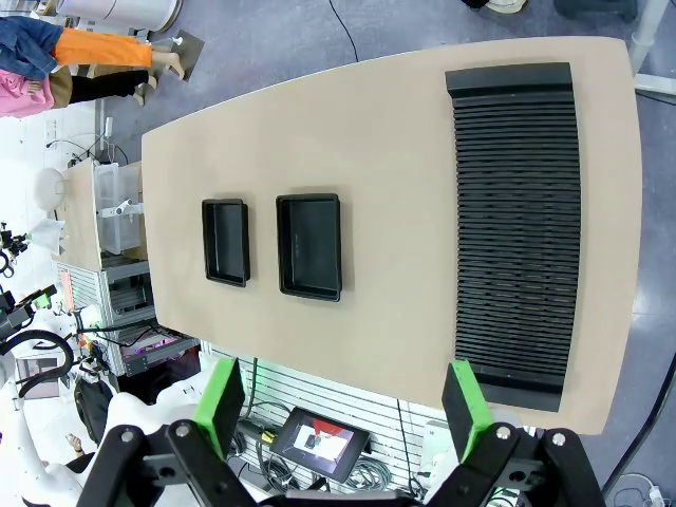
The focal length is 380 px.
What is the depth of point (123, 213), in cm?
188.4
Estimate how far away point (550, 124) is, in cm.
42.5
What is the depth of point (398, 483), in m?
0.862
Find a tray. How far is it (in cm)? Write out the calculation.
Position in the image: (308, 217)
Edge pixels: (308, 194), (310, 298)
Size in pixels = √((310 - 308)² + (298 - 194)²) = 104 px
Physical size ≈ 19.0 cm
Depth = focal length × physical size / size in pixels = 380 × 19.0 / 104 = 69.4 cm
